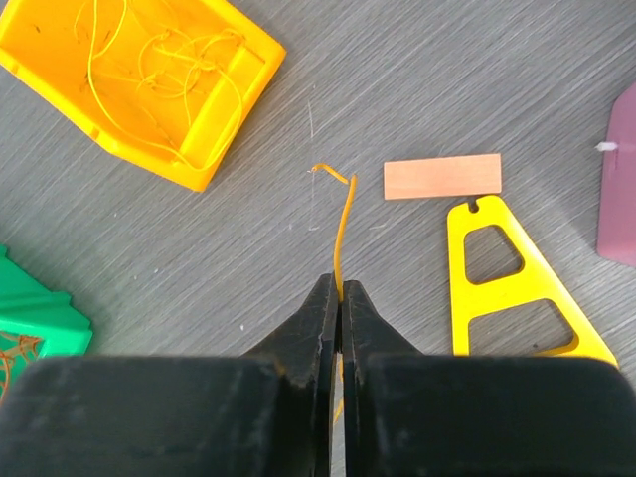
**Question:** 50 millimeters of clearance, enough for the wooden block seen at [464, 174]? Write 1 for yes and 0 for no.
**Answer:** 1

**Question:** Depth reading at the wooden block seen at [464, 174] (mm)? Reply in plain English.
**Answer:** It's about 276 millimeters away.

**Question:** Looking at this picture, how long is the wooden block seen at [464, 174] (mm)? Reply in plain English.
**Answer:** My estimate is 74 millimeters.

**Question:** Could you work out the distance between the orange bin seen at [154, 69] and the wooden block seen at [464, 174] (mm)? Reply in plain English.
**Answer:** Straight line: 271 millimeters.

